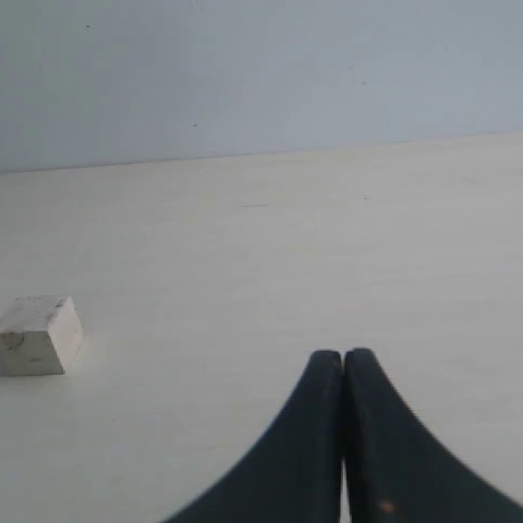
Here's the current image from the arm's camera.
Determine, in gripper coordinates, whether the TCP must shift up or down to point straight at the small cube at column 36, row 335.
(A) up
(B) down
(B) down
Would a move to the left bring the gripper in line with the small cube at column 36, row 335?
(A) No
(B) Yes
(B) Yes
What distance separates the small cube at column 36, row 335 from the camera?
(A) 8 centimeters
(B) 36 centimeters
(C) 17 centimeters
(B) 36 centimeters
